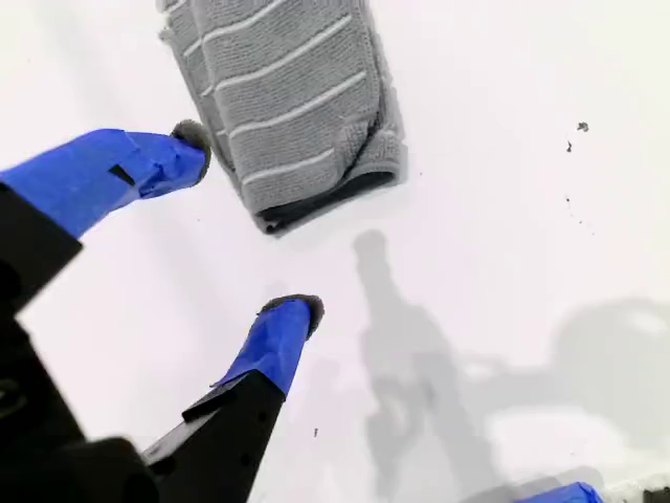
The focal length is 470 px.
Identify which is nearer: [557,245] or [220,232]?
[557,245]

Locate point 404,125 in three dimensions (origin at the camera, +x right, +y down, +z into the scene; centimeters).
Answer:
(3.0, -5.8, 21.9)

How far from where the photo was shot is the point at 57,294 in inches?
13.23

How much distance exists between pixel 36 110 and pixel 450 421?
0.355m

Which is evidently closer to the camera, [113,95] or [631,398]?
[631,398]

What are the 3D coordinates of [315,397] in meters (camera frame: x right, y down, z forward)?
(-0.012, 0.076, 0.246)

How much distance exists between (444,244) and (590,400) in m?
0.087

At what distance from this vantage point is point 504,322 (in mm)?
210

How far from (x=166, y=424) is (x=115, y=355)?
0.061 m

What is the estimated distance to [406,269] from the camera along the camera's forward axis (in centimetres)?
22.5

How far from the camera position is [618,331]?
0.619ft

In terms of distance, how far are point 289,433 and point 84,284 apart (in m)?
0.176

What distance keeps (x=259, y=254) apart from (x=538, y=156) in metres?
0.151

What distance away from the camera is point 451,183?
0.700 ft

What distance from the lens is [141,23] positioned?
0.969 ft

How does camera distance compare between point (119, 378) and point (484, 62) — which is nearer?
point (484, 62)

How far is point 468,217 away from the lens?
0.695ft

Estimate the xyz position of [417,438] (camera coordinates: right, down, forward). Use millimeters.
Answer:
(37, 88, 223)

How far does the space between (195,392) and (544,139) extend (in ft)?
0.742

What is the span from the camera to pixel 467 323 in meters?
0.215

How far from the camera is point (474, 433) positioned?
0.212 metres
